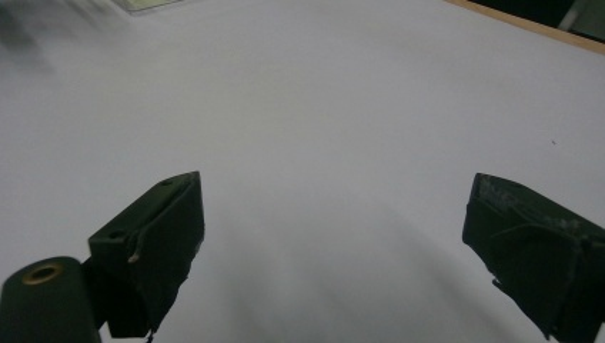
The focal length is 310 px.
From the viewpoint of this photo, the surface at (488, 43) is 30.5 centimetres away.
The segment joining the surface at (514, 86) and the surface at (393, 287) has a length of 21.5 centimetres.
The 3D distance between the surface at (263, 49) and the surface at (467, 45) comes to 19.9 centimetres.
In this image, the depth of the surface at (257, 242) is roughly 15.7 centimetres.
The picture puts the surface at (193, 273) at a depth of 14.5 centimetres.
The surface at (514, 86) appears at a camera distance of 25.5 centimetres.
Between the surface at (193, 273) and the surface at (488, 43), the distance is 33.5 centimetres.
